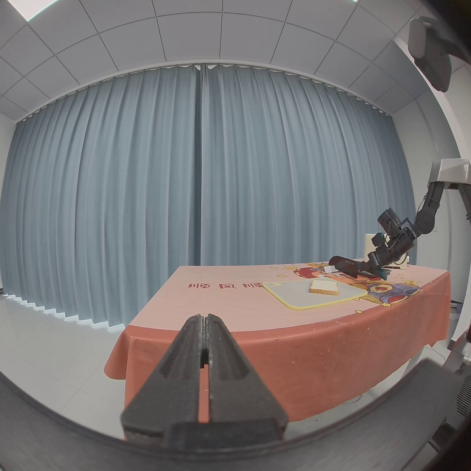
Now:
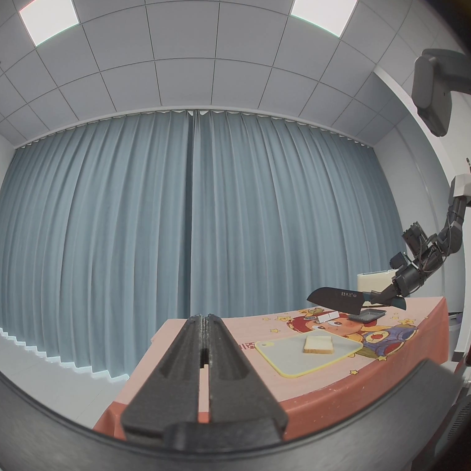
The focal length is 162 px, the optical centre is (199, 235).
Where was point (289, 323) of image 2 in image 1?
[296, 271]
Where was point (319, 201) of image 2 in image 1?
[332, 162]
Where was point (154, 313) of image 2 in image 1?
[166, 266]
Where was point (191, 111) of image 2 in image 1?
[198, 65]
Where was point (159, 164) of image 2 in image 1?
[166, 120]
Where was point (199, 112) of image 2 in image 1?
[206, 66]
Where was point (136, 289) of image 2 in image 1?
[148, 244]
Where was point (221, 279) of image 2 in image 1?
[231, 233]
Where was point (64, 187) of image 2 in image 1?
[71, 152]
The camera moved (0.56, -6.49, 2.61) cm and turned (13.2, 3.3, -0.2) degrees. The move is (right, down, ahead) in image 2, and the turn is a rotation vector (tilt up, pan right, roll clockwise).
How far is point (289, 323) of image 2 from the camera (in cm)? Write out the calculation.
Same point in image 1: (296, 271)
Lens distortion: too large to triangulate
Depth ≈ 55.3 cm
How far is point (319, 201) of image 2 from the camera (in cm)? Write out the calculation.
Same point in image 1: (332, 162)
Lens distortion: too large to triangulate
Depth ≈ 143.3 cm
